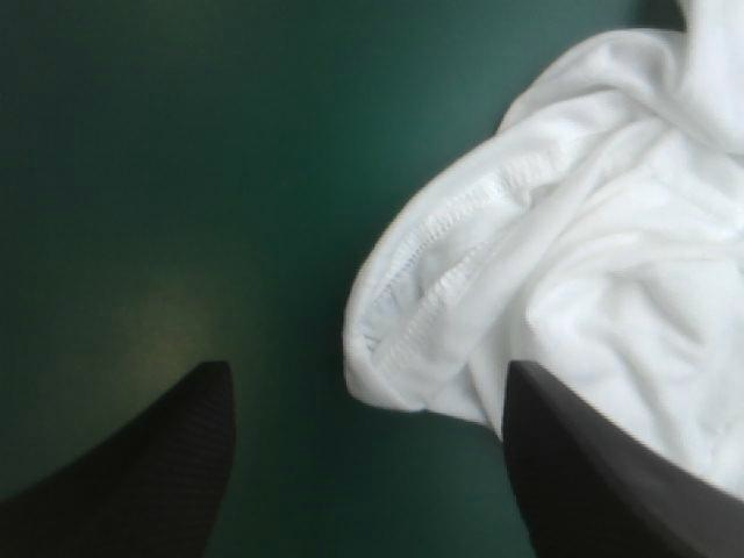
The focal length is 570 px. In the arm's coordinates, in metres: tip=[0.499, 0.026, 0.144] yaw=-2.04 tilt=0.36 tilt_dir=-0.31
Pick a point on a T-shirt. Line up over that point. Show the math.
T-shirt: pixel (559, 256)
Spot straight below the gripper: (382, 359)
Gap right in the picture ≈ 0.050 m
Gap up in the picture ≈ 0.028 m
Picture right, in the arm's axes = (cos(yaw), sin(yaw)) = (cos(-2.04), sin(-2.04)) = (-0.452, -0.892)
Picture up, in the arm's axes = (-sin(yaw), cos(yaw)) = (0.892, -0.452)
Move = gap right × picture right + gap up × picture up = 0.050 × (-0.452, -0.892) + 0.028 × (0.892, -0.452) = (0.002, -0.057) m
New position = tip + move = (0.499, 0.026) + (0.002, -0.057) = (0.501, -0.031) m
Length of the move = √(0.002² + (-0.057)²) = 0.057 m
Lined up before the move (within 0.02 m)? 0.057 ≥ 0.02, so no
